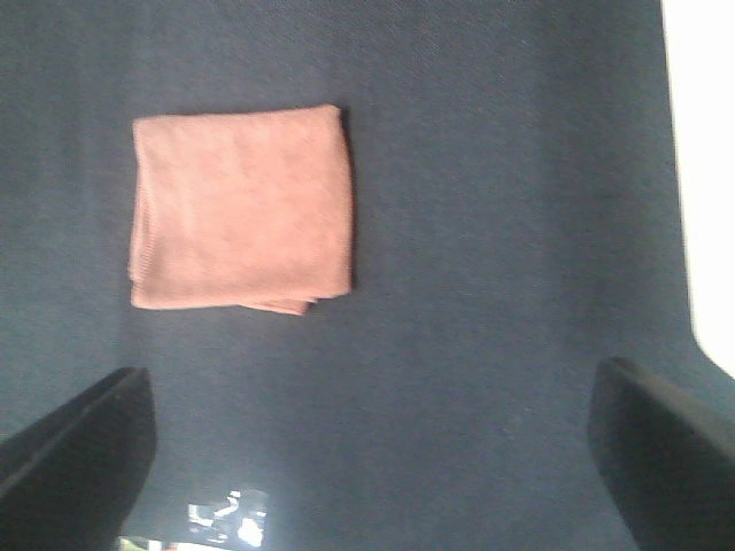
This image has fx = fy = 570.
Q1. Find the real distance, not the image one, between the towel at 241,207 and the surface at 28,327. (Unit: inches)
A1. 9.4 in

Q2. Using depth, how far is the surface at 410,150 from the surface at 100,188 (inches)?
A2. 10.7 in

Q3. What depth does the camera see the surface at 28,327 at (inches)?
A3. 20.4 in

Q4. Give the depth of the towel at 241,207 relative to the camera. (Unit: inches)
A4. 17.7 in

